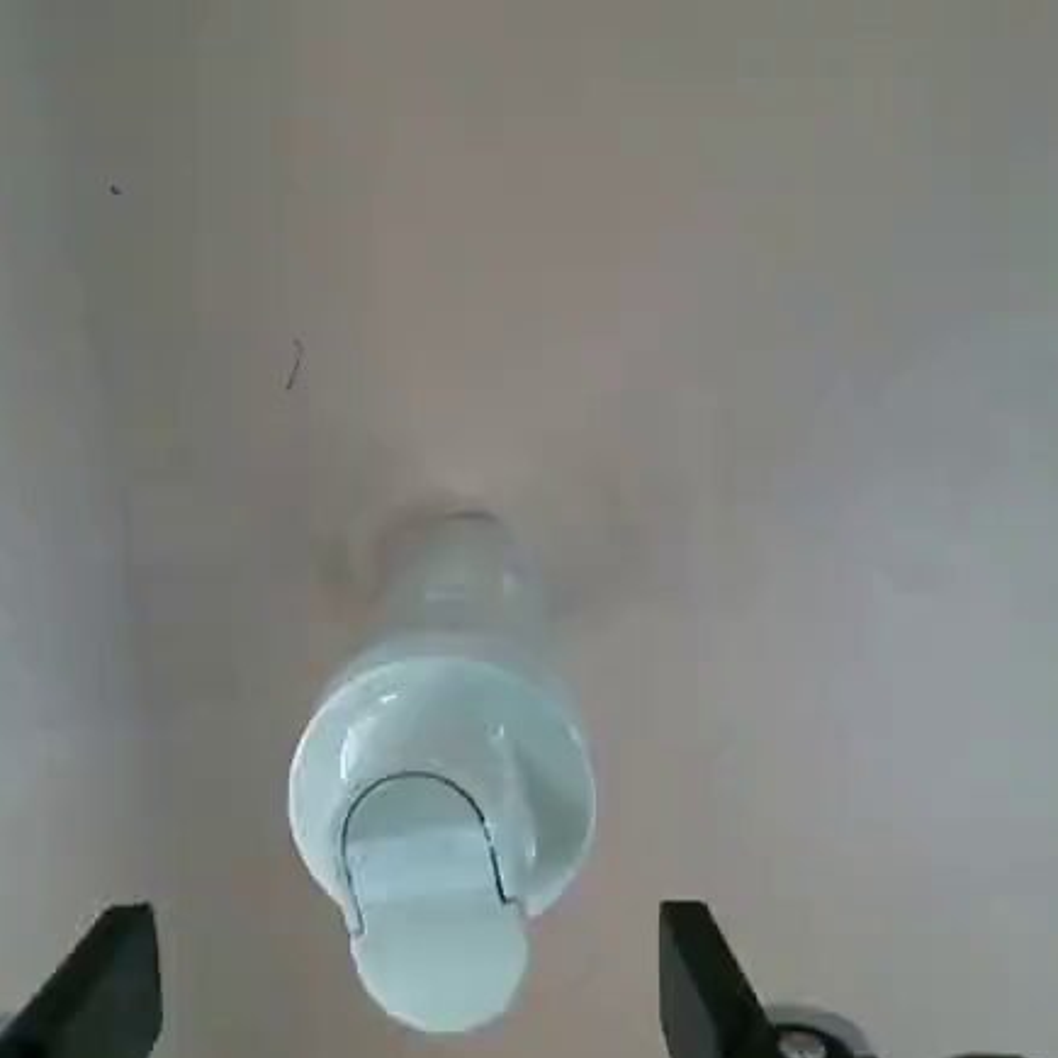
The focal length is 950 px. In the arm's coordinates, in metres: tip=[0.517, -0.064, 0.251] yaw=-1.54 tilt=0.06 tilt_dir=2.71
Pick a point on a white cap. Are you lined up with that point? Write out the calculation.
White cap: pixel (439, 840)
Spot straight below the gripper: (416, 917)
Offset right in the picture: about 0.004 m
Offset up in the picture: about 0.016 m
Picture right, in the arm's axes = (cos(yaw), sin(yaw)) = (cos(-1.54), sin(-1.54)) = (0.031, -1.000)
Picture up, in the arm's axes = (-sin(yaw), cos(yaw)) = (1.000, 0.031)
Move = offset right * picture right + offset up * picture up = 0.004 * (0.031, -1.000) + 0.016 * (1.000, 0.031) = (0.016, -0.004) m
New position = tip + move = (0.517, -0.064) + (0.016, -0.004) = (0.533, -0.068) m
Distance to move = sqrt(0.016^2 + (-0.004)^2) = 0.016 m
Lined up (within 0.02 m)? 0.016 < 0.02, so yes
